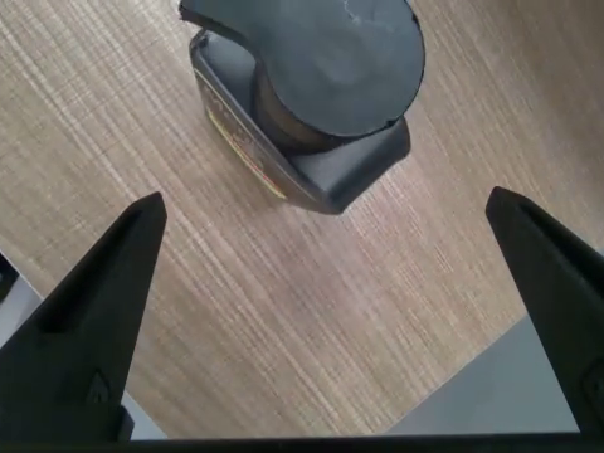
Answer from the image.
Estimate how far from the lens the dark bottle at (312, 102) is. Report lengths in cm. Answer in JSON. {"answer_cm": 7}
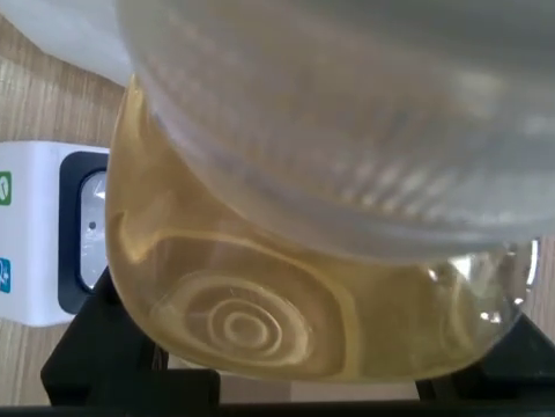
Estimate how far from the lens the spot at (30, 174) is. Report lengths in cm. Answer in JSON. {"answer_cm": 17}
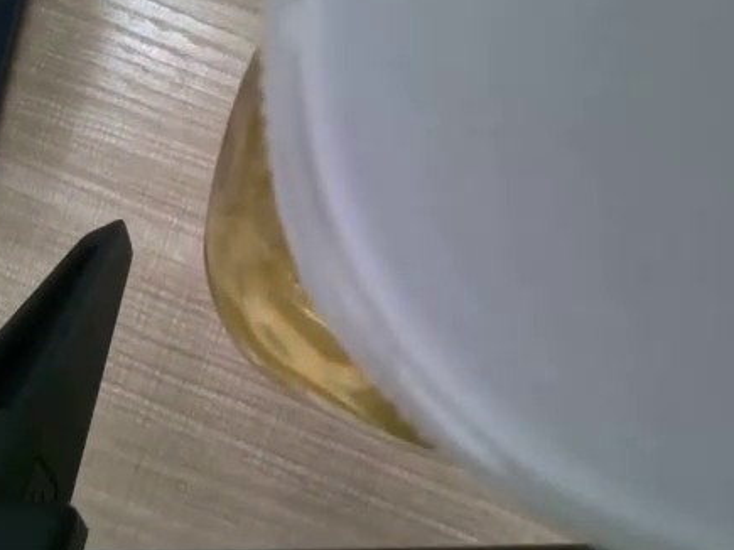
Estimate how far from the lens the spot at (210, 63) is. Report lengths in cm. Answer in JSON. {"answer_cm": 19}
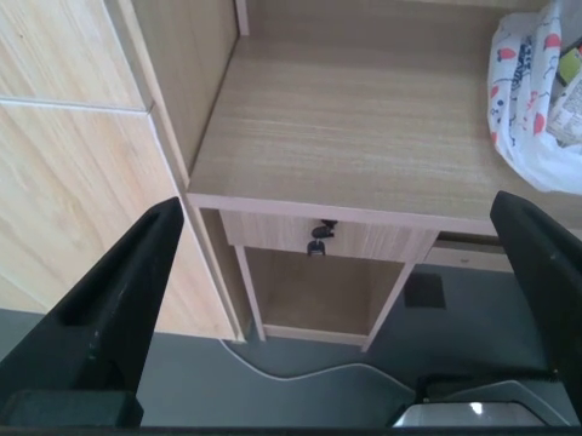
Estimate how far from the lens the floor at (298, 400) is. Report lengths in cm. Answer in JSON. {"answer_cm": 101}
